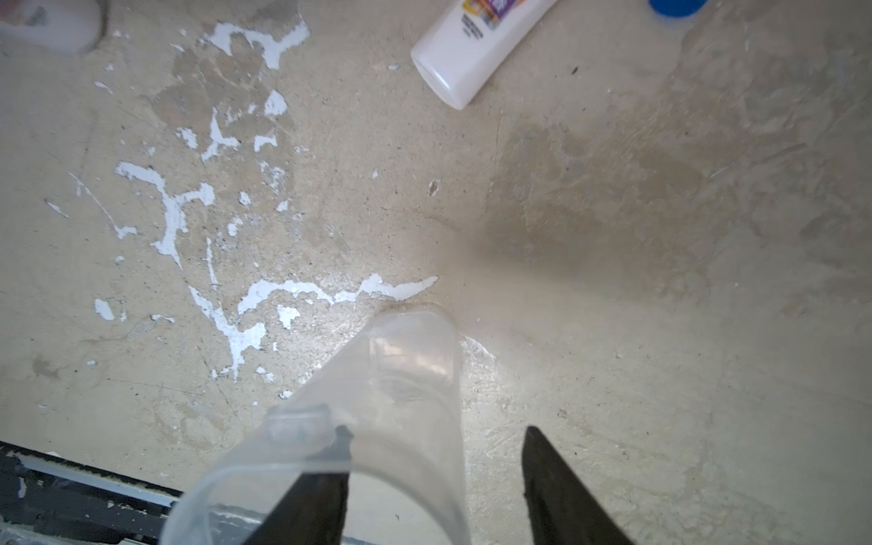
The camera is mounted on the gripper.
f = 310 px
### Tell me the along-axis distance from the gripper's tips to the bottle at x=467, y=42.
12.6 cm

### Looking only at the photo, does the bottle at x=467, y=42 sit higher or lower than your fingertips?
higher

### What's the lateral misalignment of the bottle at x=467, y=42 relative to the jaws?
right by 1.6 cm

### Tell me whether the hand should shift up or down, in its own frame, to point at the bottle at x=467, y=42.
up

